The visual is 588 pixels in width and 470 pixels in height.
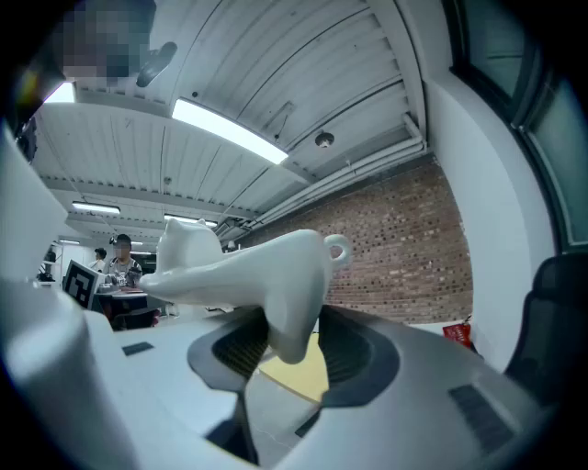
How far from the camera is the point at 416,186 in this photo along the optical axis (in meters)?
1.42

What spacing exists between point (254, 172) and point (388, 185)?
2023mm

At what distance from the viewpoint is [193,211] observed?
2.90 meters

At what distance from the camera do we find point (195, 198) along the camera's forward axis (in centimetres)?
242.6

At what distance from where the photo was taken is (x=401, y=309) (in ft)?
4.61

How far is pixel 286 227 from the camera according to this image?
299.6 cm

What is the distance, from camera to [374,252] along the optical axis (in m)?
1.76

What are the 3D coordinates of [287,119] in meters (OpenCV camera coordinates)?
(-0.093, -1.287, 1.255)

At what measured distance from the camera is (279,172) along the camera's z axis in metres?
2.15

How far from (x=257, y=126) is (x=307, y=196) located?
1323mm

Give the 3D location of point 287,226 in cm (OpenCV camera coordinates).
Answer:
(-18.3, -22.6, 298.5)

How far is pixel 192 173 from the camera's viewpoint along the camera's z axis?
69.06 inches

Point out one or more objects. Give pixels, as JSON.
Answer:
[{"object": "soap dish", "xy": [249, 276]}]

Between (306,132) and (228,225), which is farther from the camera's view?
(228,225)

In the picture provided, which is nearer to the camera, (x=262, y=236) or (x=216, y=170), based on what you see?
(x=216, y=170)

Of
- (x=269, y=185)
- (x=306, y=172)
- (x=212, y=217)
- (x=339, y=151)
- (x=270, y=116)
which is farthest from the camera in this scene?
(x=212, y=217)

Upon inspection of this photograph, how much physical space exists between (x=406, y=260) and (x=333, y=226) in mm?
1196

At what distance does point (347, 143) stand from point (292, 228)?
6.017 ft
